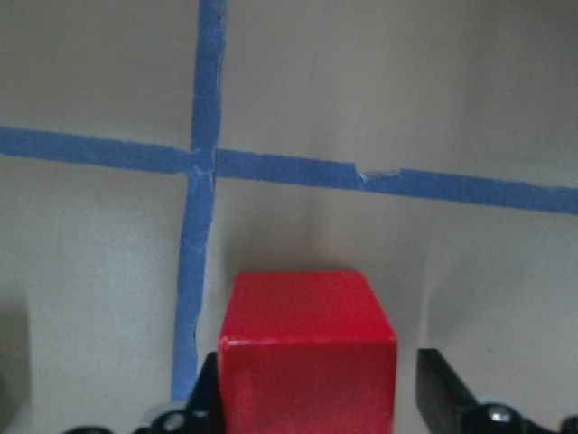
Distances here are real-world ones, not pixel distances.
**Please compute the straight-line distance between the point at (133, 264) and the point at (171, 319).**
1.0 inches

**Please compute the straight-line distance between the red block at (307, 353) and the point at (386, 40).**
4.1 inches

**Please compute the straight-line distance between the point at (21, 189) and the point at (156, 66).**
2.6 inches

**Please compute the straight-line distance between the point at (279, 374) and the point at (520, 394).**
4.9 inches

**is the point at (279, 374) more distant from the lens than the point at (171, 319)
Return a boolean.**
false

